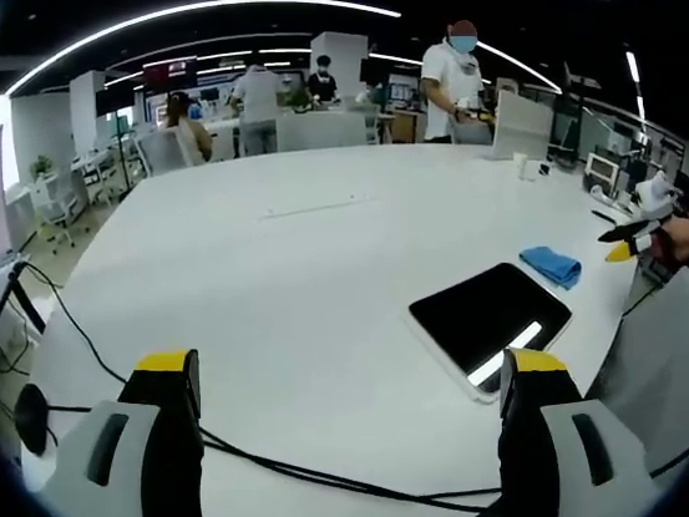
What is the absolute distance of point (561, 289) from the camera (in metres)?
0.343

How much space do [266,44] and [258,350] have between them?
5906 mm

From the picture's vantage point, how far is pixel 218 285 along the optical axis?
1.211ft

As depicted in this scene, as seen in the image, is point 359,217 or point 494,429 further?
point 359,217

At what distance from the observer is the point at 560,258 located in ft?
1.235

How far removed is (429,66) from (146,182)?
1713mm

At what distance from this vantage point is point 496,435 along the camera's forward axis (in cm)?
18.1

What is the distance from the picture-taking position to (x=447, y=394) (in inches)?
9.04

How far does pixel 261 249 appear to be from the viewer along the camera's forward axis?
0.450 m

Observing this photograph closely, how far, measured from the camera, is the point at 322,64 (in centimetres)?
343.1

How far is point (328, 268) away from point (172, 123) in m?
1.833

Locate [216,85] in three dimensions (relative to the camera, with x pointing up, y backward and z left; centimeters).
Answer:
(335.2, -390.7, 254.0)

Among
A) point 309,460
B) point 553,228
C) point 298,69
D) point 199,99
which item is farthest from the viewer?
point 298,69

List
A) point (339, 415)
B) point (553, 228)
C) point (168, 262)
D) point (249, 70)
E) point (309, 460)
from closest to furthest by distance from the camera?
point (309, 460)
point (339, 415)
point (168, 262)
point (553, 228)
point (249, 70)

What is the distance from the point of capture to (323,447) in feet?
0.624

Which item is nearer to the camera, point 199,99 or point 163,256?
point 163,256

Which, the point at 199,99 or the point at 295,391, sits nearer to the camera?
the point at 295,391

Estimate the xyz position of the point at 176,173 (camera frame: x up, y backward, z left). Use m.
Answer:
(0.364, -0.953, 0.747)

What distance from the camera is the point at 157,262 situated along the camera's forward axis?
0.415m

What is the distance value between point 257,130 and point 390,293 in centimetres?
226.7

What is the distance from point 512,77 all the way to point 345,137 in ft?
17.439

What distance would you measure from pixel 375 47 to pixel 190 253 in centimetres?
562.5

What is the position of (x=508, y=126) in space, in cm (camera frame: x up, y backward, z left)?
(65.6, -102.5, -83.8)
